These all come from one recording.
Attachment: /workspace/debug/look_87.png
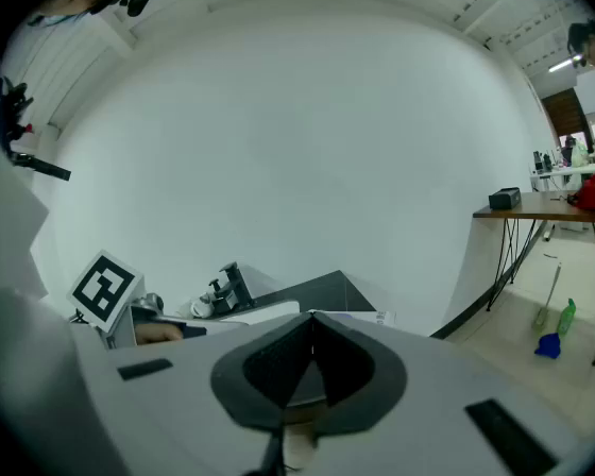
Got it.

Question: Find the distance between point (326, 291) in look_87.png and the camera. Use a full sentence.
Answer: The photo places point (326, 291) in look_87.png at a depth of 19.9 in.

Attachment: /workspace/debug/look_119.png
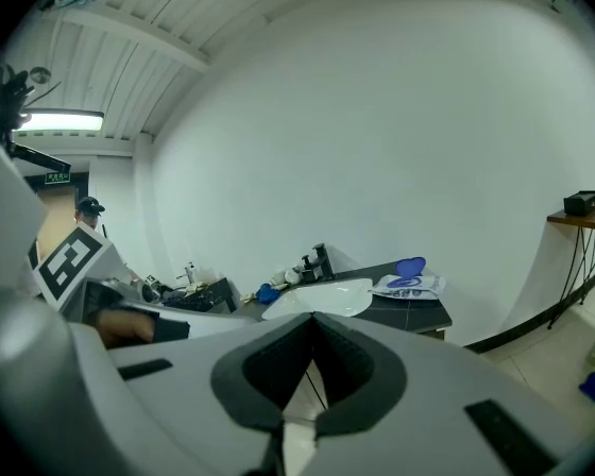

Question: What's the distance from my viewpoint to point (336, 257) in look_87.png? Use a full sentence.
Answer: In camera coordinates, point (336, 257) in look_87.png has a depth of 25.1 in.

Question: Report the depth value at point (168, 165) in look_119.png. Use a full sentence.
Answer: The photo places point (168, 165) in look_119.png at a depth of 53.9 in.

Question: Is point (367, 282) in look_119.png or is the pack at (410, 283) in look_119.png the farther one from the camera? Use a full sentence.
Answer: In terms of distance to the camera, between point (367, 282) in look_119.png and the pack at (410, 283) in look_119.png the larger belongs to point (367, 282) in look_119.png.

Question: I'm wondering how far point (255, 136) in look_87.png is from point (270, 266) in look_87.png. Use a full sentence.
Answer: Point (270, 266) in look_87.png and point (255, 136) in look_87.png sit about 20.9 in from each other.

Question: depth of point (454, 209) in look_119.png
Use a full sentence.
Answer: The estimated depth of point (454, 209) in look_119.png from the camera is 20.1 in.

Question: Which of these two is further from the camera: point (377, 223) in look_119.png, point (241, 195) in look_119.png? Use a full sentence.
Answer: Measured from the camera, the farther of point (377, 223) in look_119.png and point (241, 195) in look_119.png is point (241, 195) in look_119.png.

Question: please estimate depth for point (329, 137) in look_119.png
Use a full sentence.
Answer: Along the camera's viewing axis, point (329, 137) in look_119.png is 27.5 in out.

